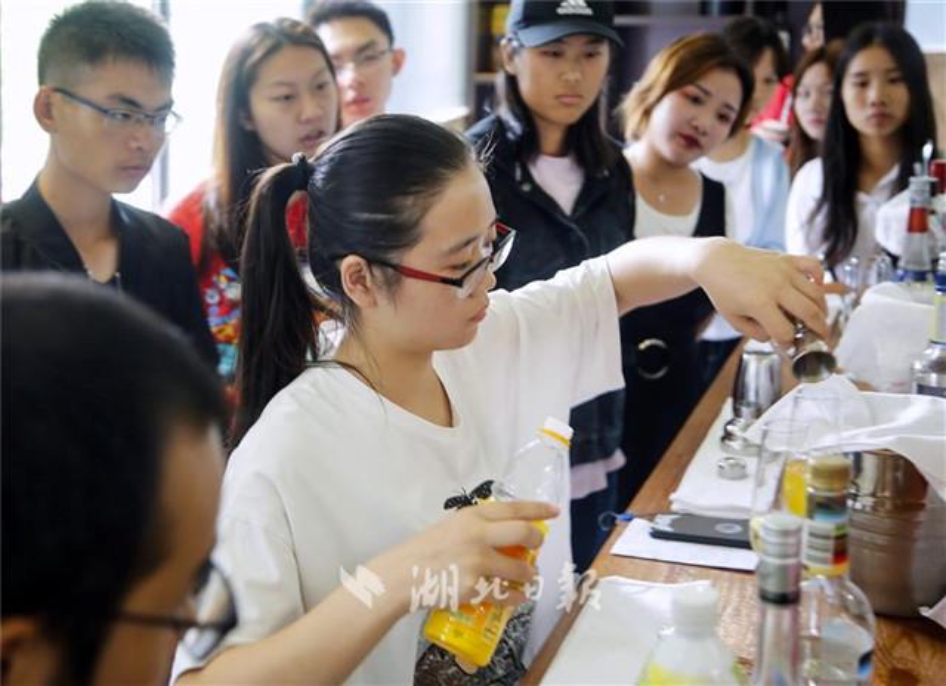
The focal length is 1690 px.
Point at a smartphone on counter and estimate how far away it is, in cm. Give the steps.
Position in the image: (701, 530)
Opposite edges: (651, 524), (748, 534)
Span in pixels = √((748 - 651)² + (534 - 524)²) = 98 px
True span ≈ 12.9 cm
Distance = focal length × true span / span in pixels = 1690 × 12.9 / 98 = 222.5 cm
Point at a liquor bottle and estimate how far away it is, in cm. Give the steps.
Position in the image: (917, 235)
Opposite edges: (914, 284), (921, 176)
Span in pixels = √((921 - 914)² + (284 - 176)²) = 108 px
True span ≈ 19.1 cm
Distance = focal length × true span / span in pixels = 1690 × 19.1 / 108 = 298.9 cm
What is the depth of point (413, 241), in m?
2.034
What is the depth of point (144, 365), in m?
1.381
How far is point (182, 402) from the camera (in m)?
1.404
